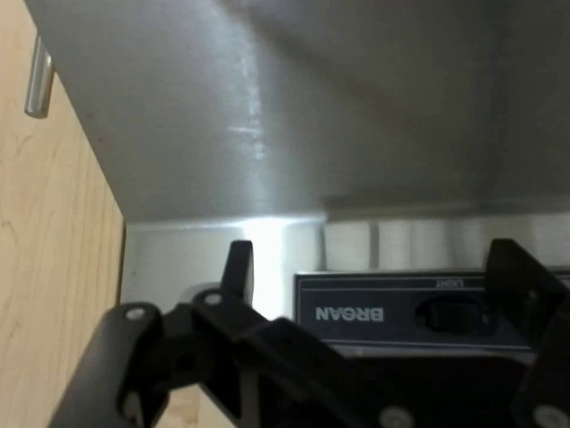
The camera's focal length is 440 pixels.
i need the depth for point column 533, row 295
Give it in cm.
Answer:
Estimated at 13 centimetres.
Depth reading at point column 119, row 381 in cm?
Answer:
That's 9 centimetres.
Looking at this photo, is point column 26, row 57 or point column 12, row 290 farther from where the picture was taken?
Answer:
It's point column 26, row 57.
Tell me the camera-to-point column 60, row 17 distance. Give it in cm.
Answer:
It's roughly 13 centimetres from the lens.
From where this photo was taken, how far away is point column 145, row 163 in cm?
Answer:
Around 19 centimetres.
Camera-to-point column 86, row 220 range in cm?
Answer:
Estimated at 26 centimetres.
